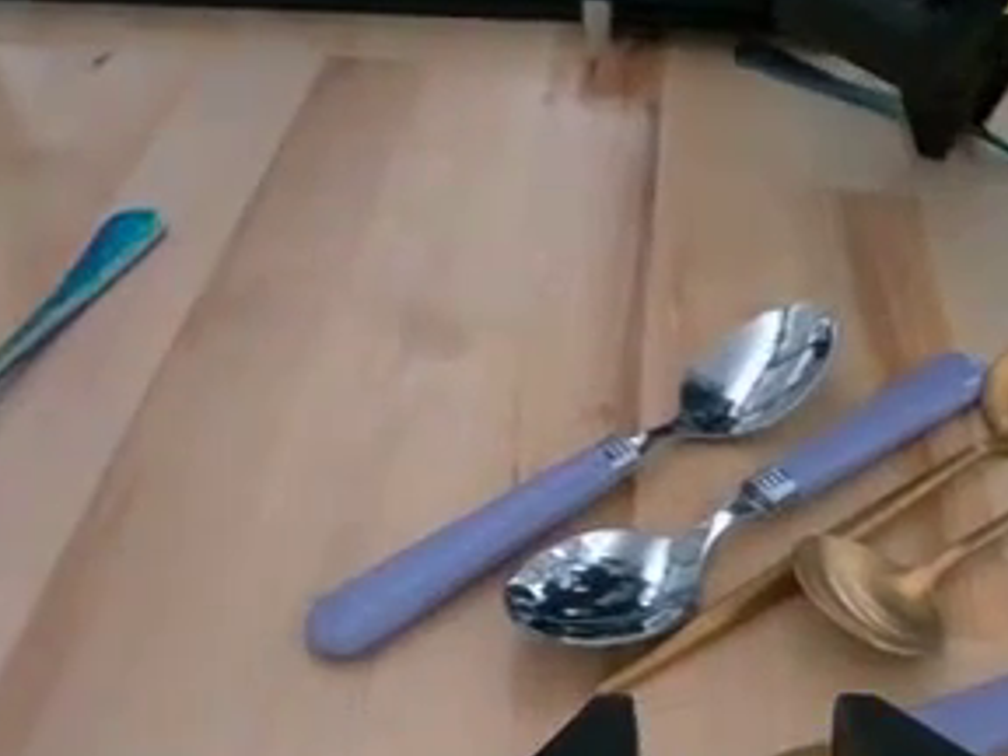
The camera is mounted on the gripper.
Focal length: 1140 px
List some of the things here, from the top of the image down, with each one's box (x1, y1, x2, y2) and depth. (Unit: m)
purple handled spoon: [304, 301, 840, 662]; 0.305 m
purple handled spoon: [504, 354, 987, 648]; 0.253 m

